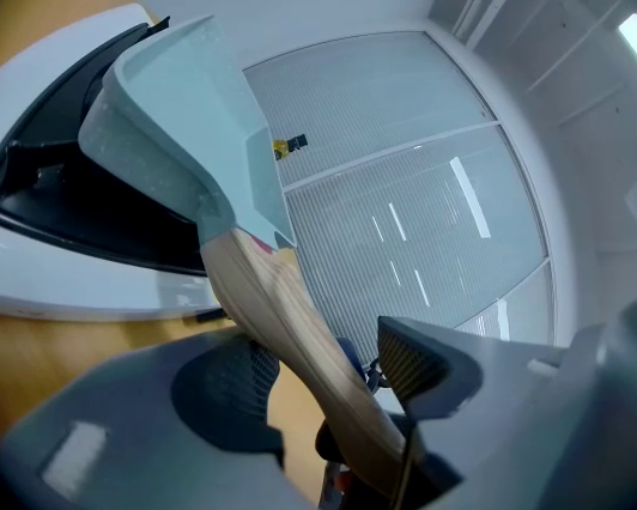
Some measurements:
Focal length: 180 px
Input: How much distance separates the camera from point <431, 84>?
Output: Looks like 77.5 cm.
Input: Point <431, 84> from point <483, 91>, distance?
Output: About 47.4 cm apart.
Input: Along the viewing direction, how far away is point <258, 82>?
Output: The depth is 91.0 cm.
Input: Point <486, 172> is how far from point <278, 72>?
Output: Roughly 156.5 cm.
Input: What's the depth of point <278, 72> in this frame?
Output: That's 89.2 cm.
